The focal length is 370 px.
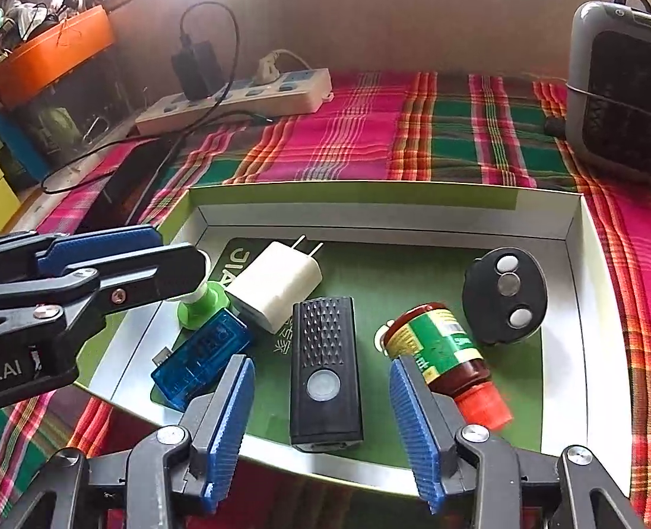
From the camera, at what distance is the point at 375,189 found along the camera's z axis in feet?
0.635

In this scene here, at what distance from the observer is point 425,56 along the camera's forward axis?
373 millimetres

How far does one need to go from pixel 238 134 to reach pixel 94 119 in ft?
1.095

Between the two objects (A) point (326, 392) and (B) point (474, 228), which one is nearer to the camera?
(A) point (326, 392)

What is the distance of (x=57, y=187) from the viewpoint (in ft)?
1.330

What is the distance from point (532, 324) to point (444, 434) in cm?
8.6

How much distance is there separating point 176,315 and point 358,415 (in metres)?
0.128

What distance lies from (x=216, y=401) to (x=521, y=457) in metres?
0.078

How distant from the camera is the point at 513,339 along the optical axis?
13.9 cm

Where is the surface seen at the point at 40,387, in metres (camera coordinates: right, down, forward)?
(-0.069, 0.029, 0.064)

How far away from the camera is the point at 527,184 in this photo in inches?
8.46

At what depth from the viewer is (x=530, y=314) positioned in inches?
5.46

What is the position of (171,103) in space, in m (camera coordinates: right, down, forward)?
(-0.204, -0.215, 0.421)

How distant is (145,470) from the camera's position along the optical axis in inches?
2.37

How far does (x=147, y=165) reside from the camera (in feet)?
1.097

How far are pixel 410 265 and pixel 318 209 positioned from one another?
0.205 ft

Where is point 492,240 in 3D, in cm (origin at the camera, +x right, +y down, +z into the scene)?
(9.3, -1.4, 18.9)

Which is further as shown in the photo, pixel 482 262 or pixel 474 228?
pixel 474 228

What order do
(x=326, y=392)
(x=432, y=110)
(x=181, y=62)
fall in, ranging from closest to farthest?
1. (x=326, y=392)
2. (x=432, y=110)
3. (x=181, y=62)

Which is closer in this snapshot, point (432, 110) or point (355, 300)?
point (355, 300)

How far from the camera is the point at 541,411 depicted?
0.127m

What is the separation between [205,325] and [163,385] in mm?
37

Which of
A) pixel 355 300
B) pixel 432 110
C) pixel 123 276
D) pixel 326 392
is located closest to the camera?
pixel 123 276
